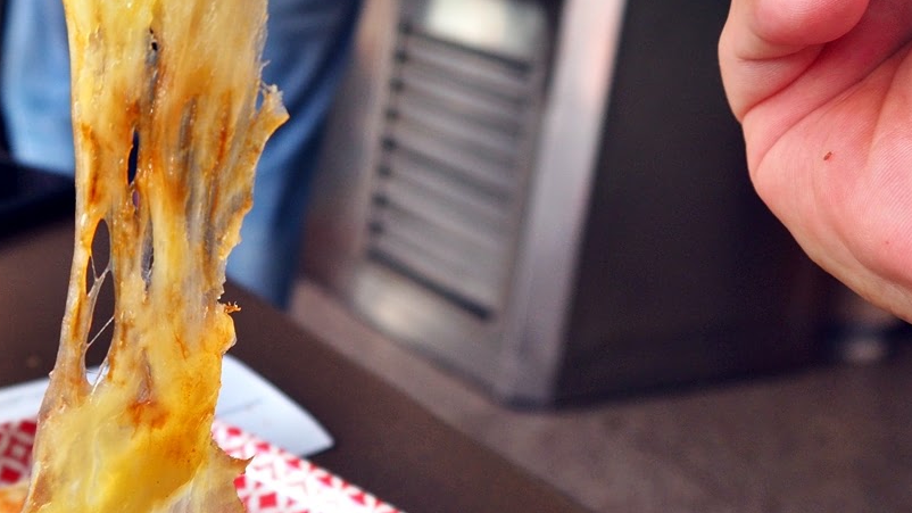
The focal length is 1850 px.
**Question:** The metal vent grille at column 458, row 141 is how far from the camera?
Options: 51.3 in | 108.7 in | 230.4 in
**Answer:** 108.7 in

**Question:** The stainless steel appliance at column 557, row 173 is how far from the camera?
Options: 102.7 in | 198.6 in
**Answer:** 102.7 in

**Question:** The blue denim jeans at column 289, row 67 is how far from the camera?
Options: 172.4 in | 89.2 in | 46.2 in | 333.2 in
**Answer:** 89.2 in

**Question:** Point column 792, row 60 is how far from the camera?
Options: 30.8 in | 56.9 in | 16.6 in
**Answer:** 56.9 in

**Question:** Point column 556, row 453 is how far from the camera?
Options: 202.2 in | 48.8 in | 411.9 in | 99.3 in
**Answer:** 99.3 in

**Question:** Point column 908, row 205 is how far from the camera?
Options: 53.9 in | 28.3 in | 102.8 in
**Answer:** 53.9 in

